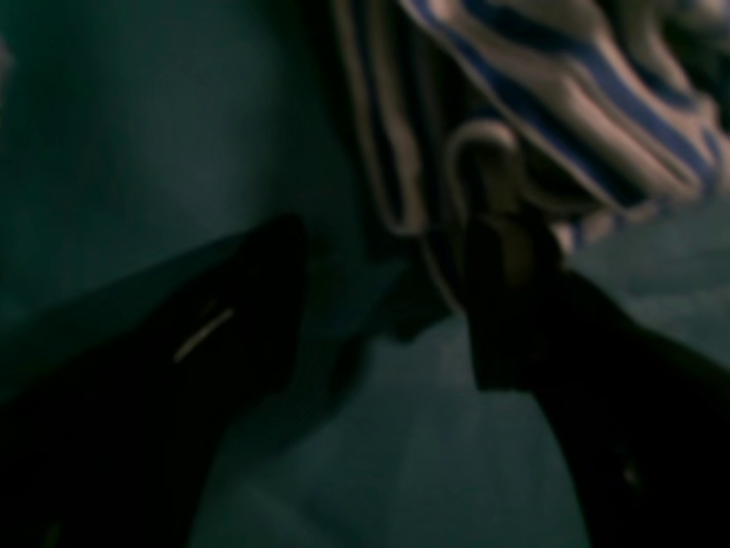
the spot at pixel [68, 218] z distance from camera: 10.6 centimeters
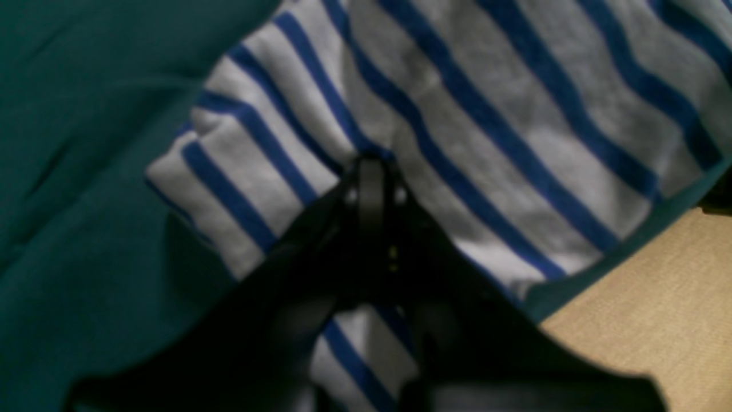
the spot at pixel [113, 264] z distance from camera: 13.3 centimeters
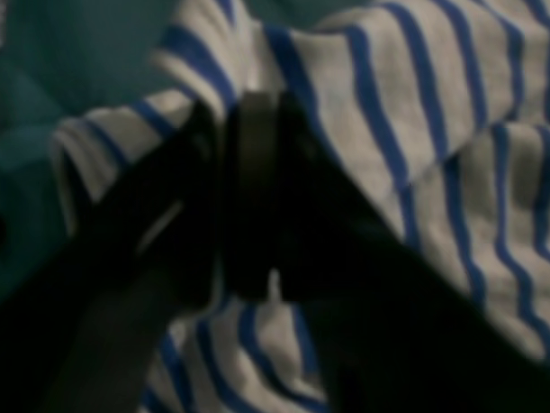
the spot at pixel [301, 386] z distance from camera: 16.2 centimeters
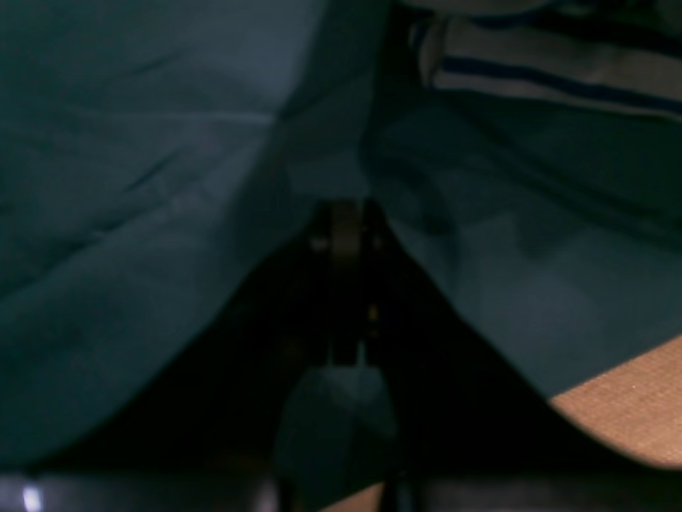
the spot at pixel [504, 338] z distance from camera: 17.4 centimeters
